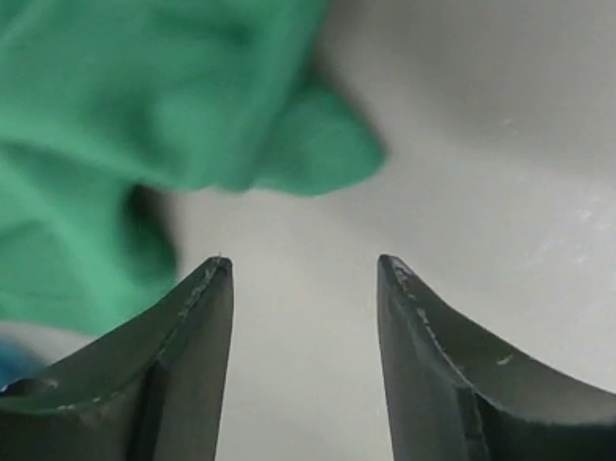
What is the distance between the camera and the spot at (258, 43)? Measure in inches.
Approx. 6.8 inches
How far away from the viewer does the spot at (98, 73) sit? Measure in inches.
Approx. 7.7 inches
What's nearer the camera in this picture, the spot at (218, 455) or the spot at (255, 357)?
The spot at (255, 357)
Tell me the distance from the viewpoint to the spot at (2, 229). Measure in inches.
Approx. 12.1 inches
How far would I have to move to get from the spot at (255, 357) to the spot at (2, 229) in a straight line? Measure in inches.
Approx. 5.8 inches
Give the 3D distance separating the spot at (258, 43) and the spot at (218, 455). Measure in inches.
Approx. 9.2 inches
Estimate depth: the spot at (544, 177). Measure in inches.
Approx. 6.3 inches
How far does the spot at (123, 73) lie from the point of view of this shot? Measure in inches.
Approx. 7.6 inches
